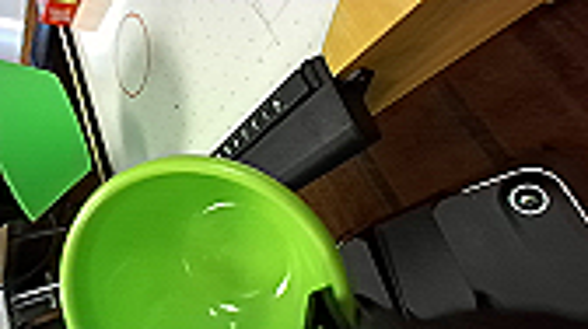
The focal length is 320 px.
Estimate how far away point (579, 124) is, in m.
0.725
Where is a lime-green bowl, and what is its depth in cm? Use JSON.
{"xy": [197, 250], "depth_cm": 15.6}
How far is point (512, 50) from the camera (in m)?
0.792
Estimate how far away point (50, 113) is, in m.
0.342
